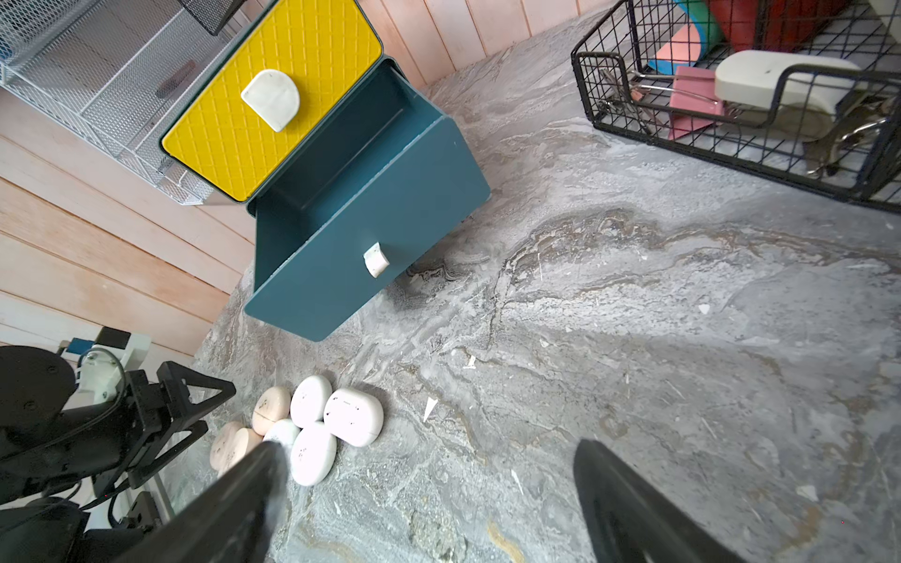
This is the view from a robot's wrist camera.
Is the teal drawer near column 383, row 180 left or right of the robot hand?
Left
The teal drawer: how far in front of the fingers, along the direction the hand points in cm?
13.7 cm
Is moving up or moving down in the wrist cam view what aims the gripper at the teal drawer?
Up
